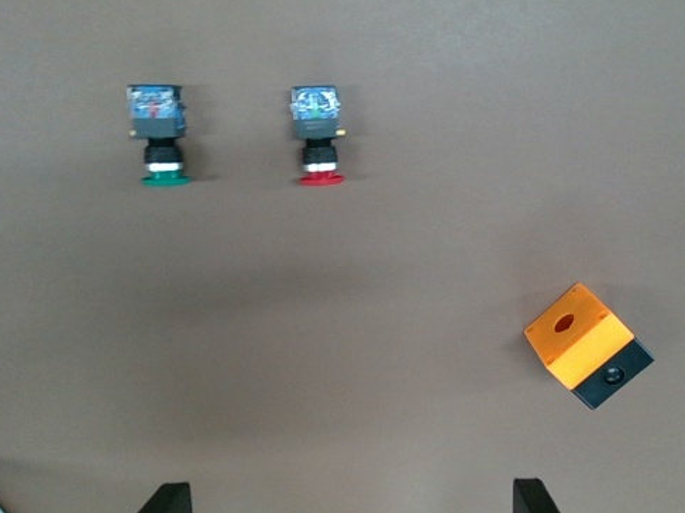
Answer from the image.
- Looking at the orange-capped switch at 585,345, how wide is it?
- About 93 mm across.
